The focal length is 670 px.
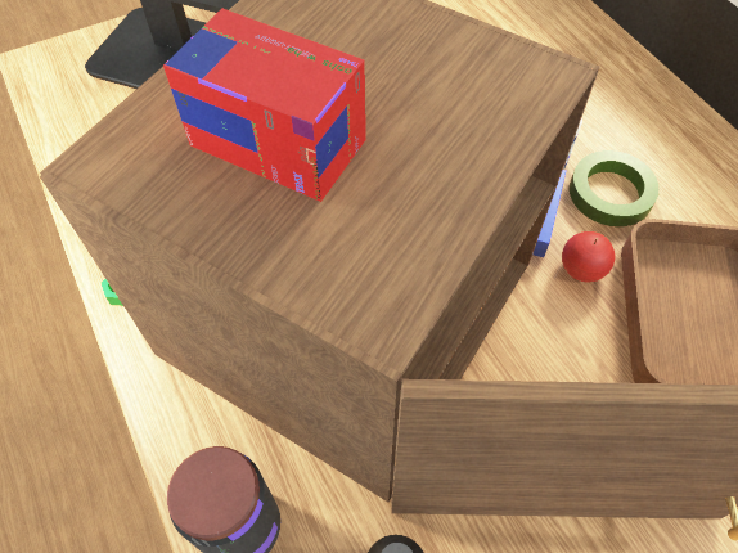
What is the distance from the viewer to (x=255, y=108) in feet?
1.483

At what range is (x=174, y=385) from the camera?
0.771 meters

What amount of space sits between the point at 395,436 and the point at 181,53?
0.327 meters

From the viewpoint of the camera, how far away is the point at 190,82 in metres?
0.465

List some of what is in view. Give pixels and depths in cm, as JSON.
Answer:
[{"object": "box", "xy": [270, 102], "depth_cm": 44.5}, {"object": "tray", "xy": [702, 306], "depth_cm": 81.6}, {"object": "jar", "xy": [224, 507], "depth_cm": 55.9}]

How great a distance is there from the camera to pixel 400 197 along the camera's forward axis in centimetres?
50.6

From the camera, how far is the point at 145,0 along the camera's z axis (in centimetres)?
99.1

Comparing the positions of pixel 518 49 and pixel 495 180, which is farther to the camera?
pixel 518 49

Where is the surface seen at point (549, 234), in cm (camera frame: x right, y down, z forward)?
(22.7, -5.3, 83.8)

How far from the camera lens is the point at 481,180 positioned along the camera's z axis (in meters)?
0.514

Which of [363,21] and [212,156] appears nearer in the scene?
[212,156]

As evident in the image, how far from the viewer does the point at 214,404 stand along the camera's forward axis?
0.759 metres

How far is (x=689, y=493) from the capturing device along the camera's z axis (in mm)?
600

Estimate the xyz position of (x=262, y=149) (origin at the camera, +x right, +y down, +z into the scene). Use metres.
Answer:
(-0.077, -0.092, 0.487)

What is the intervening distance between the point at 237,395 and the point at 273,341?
231 millimetres

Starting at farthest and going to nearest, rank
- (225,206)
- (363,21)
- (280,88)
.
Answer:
(363,21) → (225,206) → (280,88)

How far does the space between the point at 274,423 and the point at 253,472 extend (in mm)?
142

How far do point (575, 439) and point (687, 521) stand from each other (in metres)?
0.306
